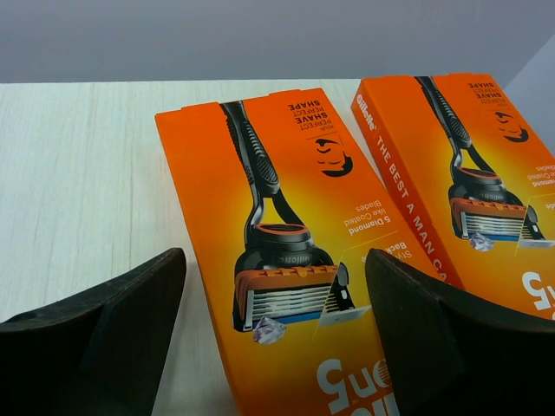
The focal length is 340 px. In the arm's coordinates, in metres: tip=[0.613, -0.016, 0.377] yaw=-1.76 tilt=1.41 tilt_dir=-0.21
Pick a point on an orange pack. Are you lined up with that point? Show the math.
Orange pack: pixel (286, 204)
Where the gripper would land if lowered vertically: (268, 249)
Gap right in the picture ≈ 0.007 m
Gap up in the picture ≈ 0.021 m
Picture right, in the arm's axes = (cos(yaw), sin(yaw)) = (cos(-1.76), sin(-1.76)) = (-0.188, -0.982)
Picture up, in the arm's axes = (-sin(yaw), cos(yaw)) = (0.982, -0.188)
Move = gap right × picture right + gap up × picture up = 0.007 × (-0.188, -0.982) + 0.021 × (0.982, -0.188) = (0.019, -0.011) m
New position = tip + move = (0.613, -0.016) + (0.019, -0.011) = (0.632, -0.027) m
Length of the move = √(0.019² + (-0.011)²) = 0.022 m
Lined up (within 0.02 m)? 0.022 ≥ 0.02, so no
